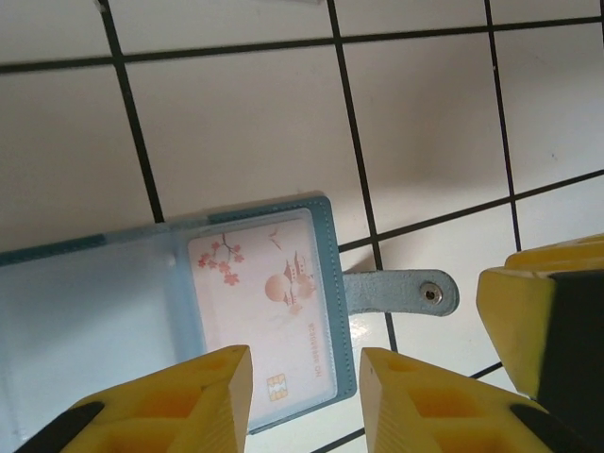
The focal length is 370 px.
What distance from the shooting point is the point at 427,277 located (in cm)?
16.9

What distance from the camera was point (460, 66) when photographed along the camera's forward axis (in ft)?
0.68

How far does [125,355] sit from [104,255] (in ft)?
0.14

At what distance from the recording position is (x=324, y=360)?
0.19m

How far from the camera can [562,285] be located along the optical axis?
86 millimetres

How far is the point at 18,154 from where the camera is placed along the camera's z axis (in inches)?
5.47

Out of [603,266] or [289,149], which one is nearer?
[603,266]

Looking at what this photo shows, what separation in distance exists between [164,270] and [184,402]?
0.311 ft

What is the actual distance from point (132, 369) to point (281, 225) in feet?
0.29

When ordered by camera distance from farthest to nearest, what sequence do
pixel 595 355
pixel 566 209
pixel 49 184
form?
pixel 566 209 > pixel 49 184 > pixel 595 355

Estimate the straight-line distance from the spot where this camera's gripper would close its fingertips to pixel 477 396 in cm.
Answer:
4.1

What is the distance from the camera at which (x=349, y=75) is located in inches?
7.25

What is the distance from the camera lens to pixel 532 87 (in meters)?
0.23

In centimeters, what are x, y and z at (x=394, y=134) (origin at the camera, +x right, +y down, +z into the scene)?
(5.0, -4.9, 19.5)

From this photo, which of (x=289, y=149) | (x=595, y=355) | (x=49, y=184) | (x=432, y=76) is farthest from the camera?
(x=432, y=76)

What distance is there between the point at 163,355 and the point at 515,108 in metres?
0.24

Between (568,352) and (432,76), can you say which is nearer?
(568,352)

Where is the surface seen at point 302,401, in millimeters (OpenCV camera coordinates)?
(1, 86, 185)

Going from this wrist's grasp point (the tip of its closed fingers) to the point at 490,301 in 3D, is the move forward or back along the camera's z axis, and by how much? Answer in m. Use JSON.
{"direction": "forward", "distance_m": 0.024}

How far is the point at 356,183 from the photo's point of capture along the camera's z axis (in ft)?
0.62

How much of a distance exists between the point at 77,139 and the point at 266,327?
0.365 feet

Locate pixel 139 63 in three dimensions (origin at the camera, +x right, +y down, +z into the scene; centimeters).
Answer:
(-6.6, -6.7, 15.1)

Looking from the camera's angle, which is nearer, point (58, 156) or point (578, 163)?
point (58, 156)

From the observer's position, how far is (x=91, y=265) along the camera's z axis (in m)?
0.15

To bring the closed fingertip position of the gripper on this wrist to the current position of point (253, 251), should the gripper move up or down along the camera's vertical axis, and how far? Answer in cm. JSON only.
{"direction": "up", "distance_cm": 2.4}

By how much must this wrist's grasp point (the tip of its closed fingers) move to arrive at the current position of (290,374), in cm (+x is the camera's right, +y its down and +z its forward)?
(-0.6, 3.7, 8.7)

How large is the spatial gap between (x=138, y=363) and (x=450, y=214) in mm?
176
